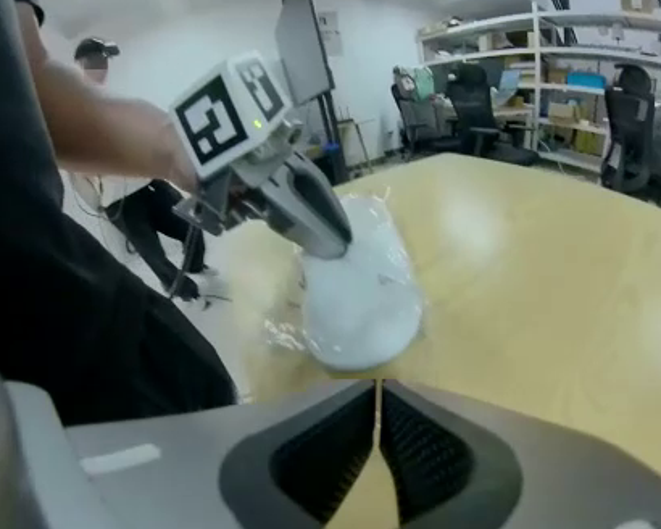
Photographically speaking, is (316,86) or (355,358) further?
(316,86)

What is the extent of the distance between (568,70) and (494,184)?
314.1 centimetres

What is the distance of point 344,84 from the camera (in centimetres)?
268.8

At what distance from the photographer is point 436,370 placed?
14.3 cm

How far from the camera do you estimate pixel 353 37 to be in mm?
2434

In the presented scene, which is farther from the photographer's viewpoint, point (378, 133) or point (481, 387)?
point (378, 133)

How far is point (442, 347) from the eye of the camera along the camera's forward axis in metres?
0.155

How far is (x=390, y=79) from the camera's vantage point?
2.885 metres

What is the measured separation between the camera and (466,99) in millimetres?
1424

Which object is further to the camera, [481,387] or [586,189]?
[586,189]

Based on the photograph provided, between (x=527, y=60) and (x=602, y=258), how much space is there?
3.376 metres

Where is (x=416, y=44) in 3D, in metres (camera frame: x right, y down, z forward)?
(1.136, -3.353, 2.749)

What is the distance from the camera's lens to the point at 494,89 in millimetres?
1842

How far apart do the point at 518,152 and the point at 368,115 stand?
7.216 feet

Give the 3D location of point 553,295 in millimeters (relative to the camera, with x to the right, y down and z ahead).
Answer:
(189, 29, 154)

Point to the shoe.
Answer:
(360, 305)

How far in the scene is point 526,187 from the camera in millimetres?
325

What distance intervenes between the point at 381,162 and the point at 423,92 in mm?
1537
